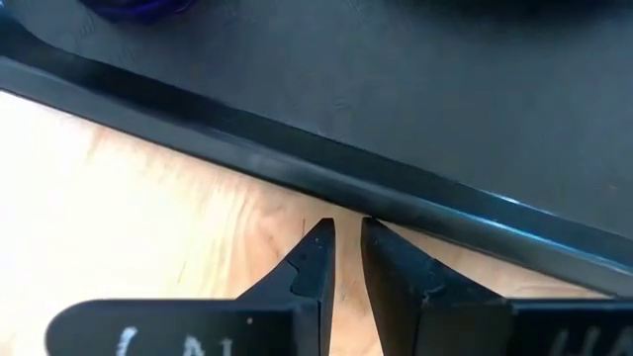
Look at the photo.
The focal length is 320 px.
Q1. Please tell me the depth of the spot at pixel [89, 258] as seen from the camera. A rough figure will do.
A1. 12 centimetres

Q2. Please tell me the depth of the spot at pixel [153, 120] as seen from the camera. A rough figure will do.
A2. 11 centimetres

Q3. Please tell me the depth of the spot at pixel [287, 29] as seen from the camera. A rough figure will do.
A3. 12 centimetres

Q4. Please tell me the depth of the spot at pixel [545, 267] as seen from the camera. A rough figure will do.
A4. 11 centimetres

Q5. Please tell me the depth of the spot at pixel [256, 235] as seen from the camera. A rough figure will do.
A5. 12 centimetres

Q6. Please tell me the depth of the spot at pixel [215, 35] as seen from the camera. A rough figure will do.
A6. 12 centimetres

